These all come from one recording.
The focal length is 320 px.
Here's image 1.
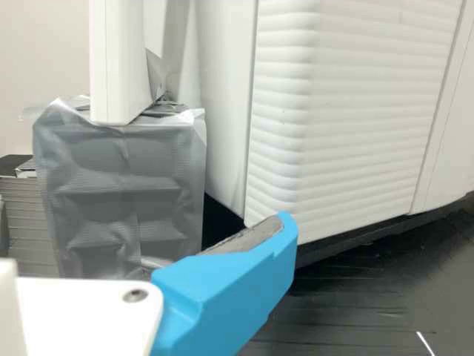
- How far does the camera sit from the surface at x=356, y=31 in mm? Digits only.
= 146
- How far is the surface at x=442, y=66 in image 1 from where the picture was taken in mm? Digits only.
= 186
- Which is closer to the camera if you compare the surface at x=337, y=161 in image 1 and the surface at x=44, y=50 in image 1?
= surface at x=337, y=161 in image 1
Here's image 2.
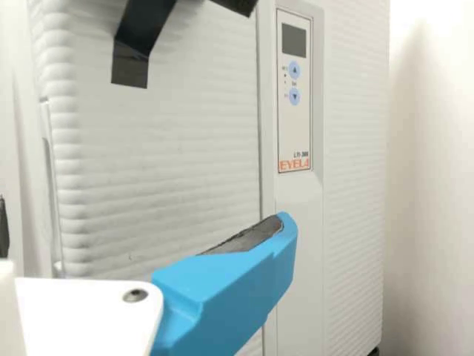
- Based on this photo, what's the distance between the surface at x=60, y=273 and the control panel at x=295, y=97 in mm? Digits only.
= 156
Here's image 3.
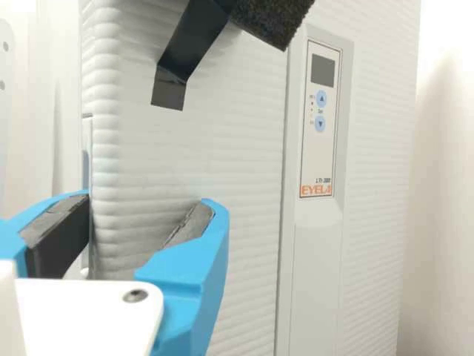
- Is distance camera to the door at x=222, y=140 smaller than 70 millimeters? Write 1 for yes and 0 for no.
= 0
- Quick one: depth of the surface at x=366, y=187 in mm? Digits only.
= 236
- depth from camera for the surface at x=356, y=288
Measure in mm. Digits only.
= 237
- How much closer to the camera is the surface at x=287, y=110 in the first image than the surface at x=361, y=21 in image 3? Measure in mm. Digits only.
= 66
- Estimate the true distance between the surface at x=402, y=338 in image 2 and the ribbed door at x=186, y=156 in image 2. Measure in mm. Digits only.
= 306
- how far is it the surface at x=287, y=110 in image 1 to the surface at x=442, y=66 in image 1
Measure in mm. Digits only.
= 104
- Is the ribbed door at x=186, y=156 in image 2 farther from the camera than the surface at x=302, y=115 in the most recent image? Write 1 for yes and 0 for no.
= 0
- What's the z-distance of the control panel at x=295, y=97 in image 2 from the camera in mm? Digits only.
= 200
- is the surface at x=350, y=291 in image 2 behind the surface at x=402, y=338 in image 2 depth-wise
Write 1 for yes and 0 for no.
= 0
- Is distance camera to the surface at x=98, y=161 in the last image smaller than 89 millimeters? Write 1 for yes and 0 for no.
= 0
